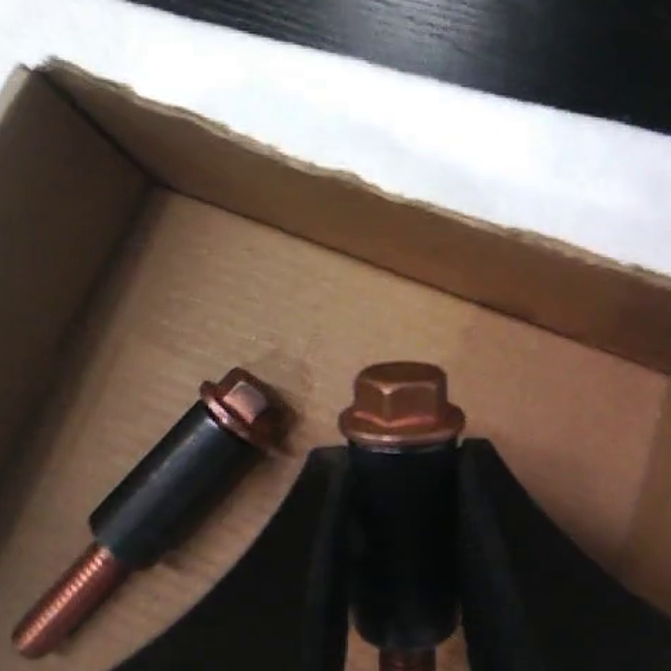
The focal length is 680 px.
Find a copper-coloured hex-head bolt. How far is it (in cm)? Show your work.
Position in the image: (401, 408)
Opposite edges: (352, 404), (452, 404)
Size in pixels = 452 - 352 = 100 px
Real size ≈ 1.5 cm
Distance = focal length · real size / size in pixels = 680 · 1.5 / 100 = 10.2 cm
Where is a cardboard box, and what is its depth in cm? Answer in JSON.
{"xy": [137, 250], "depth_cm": 18.3}
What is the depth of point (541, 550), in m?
0.085
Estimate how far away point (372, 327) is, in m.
0.172
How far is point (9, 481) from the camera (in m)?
0.170
